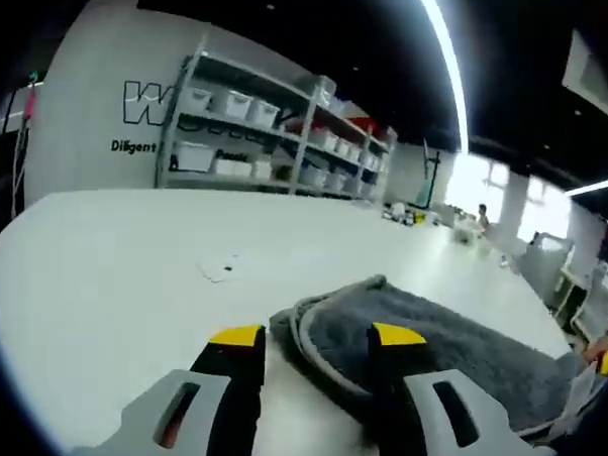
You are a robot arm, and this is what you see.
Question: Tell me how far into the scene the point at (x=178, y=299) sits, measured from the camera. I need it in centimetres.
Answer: 17.5 centimetres

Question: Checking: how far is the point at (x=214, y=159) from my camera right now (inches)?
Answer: 82.0 inches

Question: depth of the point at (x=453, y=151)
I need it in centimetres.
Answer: 446.8 centimetres

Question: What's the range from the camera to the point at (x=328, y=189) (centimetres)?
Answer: 314.7 centimetres

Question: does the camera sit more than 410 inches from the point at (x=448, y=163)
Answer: no

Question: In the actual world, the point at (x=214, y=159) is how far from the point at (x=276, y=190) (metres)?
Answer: 1.138 metres

